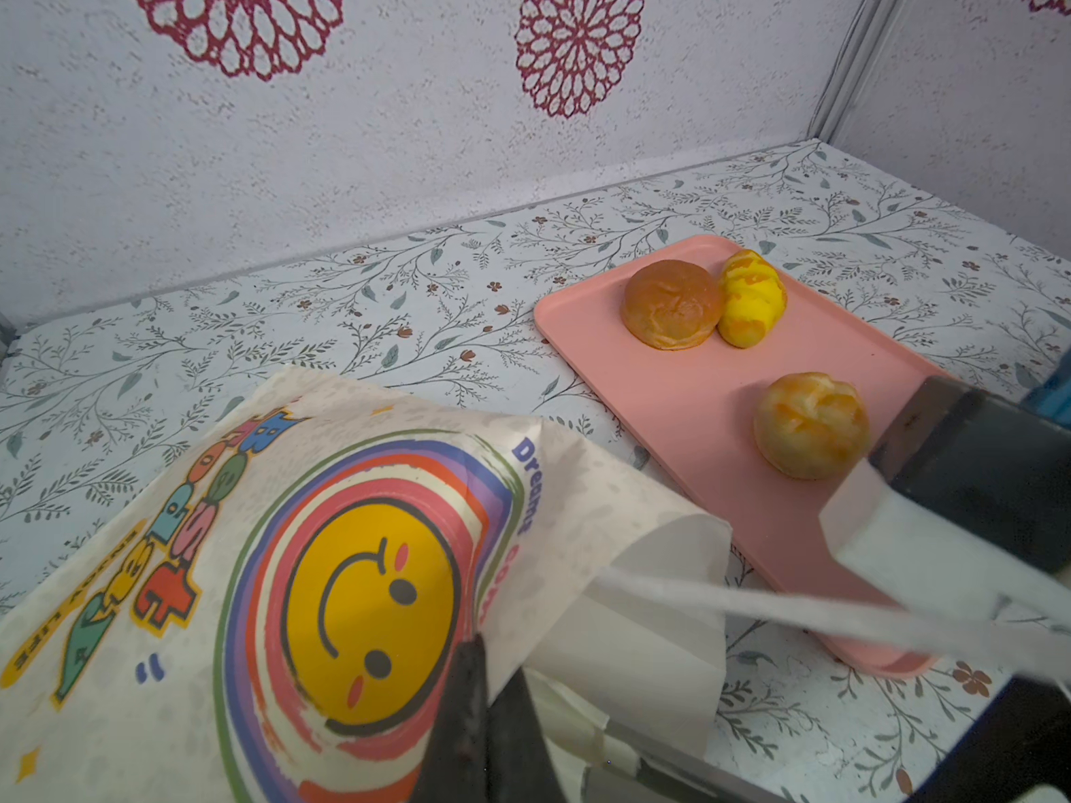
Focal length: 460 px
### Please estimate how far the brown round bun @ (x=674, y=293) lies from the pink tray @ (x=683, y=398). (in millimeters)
roughly 92 millimeters

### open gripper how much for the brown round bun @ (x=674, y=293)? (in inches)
Close to 3.5 inches.

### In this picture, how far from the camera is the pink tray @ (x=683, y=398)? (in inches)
The camera is 15.9 inches from the pink tray @ (x=683, y=398).

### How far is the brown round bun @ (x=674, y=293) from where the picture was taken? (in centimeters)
42.1 centimeters or so.

